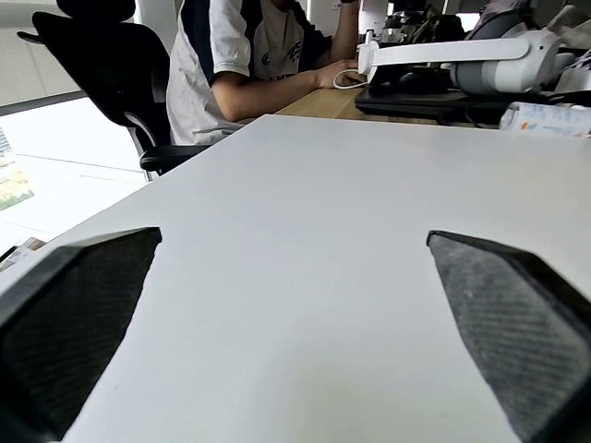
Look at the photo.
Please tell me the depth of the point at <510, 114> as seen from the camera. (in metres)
0.371

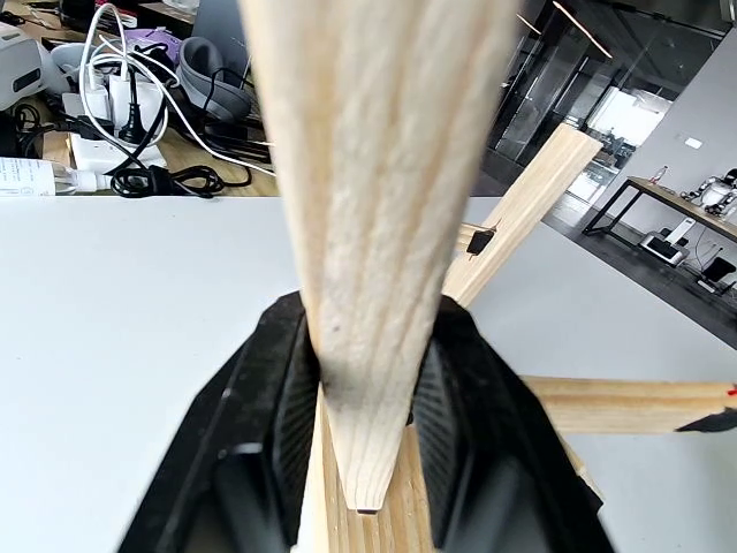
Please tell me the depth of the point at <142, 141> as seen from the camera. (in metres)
0.444

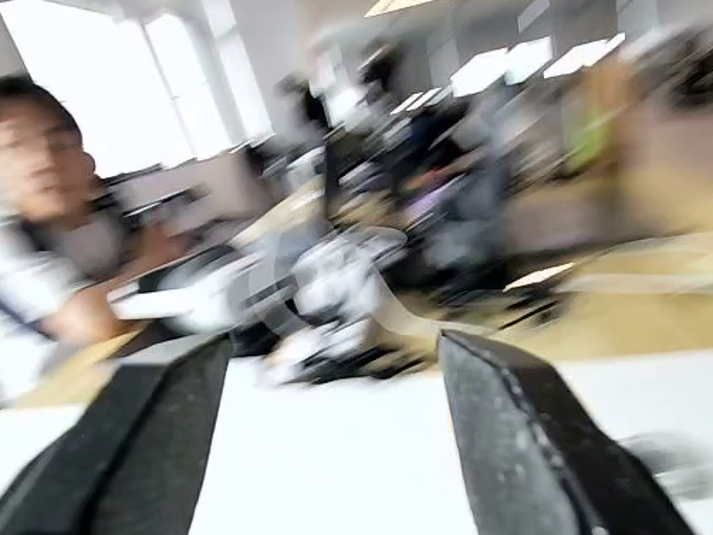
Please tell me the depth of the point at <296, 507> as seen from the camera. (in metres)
0.305

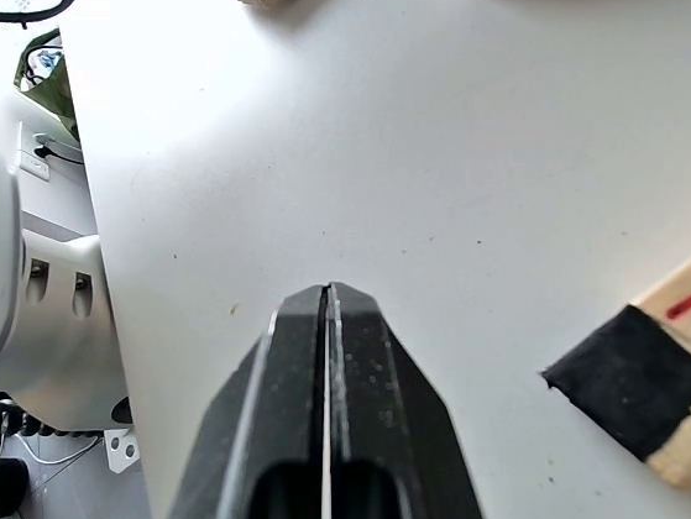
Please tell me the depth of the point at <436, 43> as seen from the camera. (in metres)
0.165

